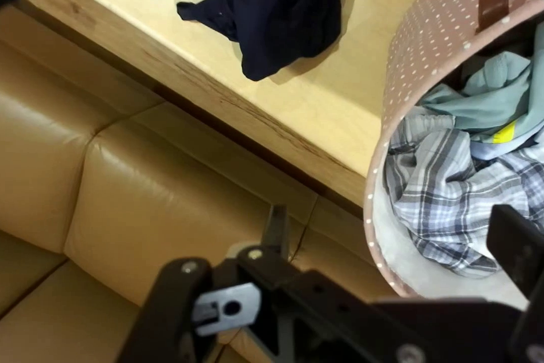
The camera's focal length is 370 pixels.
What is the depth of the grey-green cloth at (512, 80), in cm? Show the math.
Real size ~ 8.9 cm
Endpoints: (497, 54), (539, 123)
Apparent size = sqrt((539 - 497)**2 + (123 - 54)**2) = 81 px
Depth = focal length * real size / apparent size = 370 * 8.9 / 81 = 40.7 cm
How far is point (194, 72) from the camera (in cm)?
125.0
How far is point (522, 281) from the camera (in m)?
0.13
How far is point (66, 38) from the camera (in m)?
1.19
